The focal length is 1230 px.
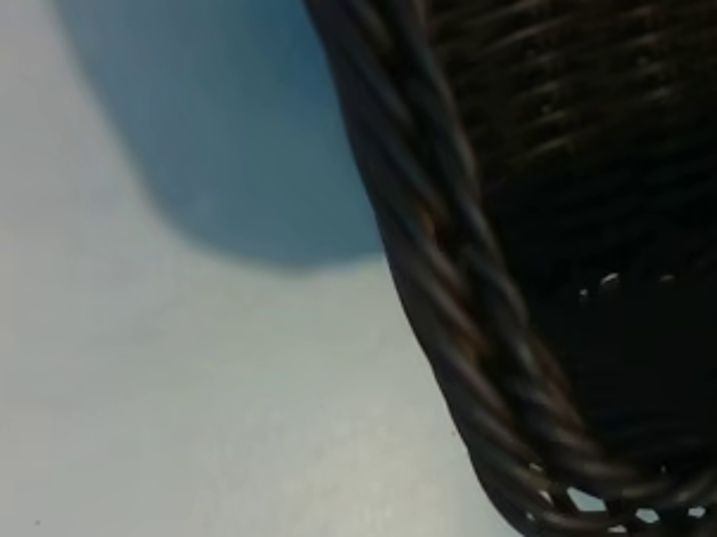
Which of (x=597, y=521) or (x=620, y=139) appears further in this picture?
(x=620, y=139)

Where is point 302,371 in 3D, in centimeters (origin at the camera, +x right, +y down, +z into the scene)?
(-1.2, 2.2, 26.7)

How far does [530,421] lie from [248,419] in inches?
4.09

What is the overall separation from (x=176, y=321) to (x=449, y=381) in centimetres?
9.7

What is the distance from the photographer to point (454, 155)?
16.5 centimetres

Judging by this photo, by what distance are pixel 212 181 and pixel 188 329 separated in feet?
0.100

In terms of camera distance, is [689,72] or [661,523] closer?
[661,523]

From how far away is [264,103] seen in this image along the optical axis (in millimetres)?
255

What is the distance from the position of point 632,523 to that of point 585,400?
0.108 ft

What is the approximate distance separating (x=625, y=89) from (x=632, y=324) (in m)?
0.051

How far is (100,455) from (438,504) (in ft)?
0.247

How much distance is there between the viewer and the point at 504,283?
0.563 feet

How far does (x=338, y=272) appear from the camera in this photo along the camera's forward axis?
0.870 ft

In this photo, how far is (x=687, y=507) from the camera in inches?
7.16

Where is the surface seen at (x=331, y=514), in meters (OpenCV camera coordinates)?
(-0.006, 0.055, 0.275)

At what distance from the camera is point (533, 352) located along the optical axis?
0.174 m

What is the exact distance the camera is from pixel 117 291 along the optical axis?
0.254m

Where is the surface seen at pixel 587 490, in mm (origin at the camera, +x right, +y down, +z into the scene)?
(33, 33, 177)

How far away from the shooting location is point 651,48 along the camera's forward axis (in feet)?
0.835

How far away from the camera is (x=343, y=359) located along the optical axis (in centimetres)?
26.9
